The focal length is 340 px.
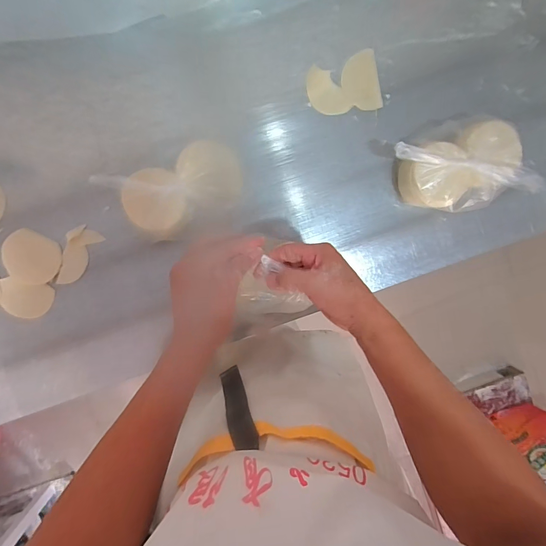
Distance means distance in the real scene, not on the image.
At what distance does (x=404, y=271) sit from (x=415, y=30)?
0.368 meters

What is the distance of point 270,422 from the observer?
0.404 m

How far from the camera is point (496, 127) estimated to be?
0.505 meters

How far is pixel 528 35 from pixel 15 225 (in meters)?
0.844

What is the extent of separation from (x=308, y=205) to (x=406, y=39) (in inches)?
11.20

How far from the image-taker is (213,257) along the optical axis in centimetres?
38.5

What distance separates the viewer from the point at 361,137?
544 millimetres

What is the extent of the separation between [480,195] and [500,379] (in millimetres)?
1425

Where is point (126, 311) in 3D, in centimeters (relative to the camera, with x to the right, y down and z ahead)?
(-23.2, 6.1, 54.3)

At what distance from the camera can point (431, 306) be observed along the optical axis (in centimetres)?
164.2

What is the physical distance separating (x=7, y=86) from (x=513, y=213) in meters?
0.796

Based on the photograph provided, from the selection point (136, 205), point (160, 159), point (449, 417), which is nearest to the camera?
point (449, 417)

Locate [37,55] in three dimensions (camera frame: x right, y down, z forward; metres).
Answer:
(-0.327, -0.303, 0.476)

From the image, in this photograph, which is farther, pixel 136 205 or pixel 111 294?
pixel 111 294

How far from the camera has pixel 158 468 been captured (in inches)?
13.21

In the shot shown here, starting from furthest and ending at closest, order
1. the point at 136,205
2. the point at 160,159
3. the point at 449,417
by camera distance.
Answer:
the point at 160,159 > the point at 136,205 > the point at 449,417

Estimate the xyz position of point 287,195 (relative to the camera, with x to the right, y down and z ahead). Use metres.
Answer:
(0.022, -0.123, 0.545)

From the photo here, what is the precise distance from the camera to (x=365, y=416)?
45.7 centimetres

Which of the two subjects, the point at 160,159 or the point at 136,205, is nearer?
the point at 136,205

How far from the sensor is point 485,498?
30.5 cm

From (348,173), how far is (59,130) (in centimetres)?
43.5

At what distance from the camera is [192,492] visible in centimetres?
26.5

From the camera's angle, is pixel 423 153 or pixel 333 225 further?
pixel 333 225
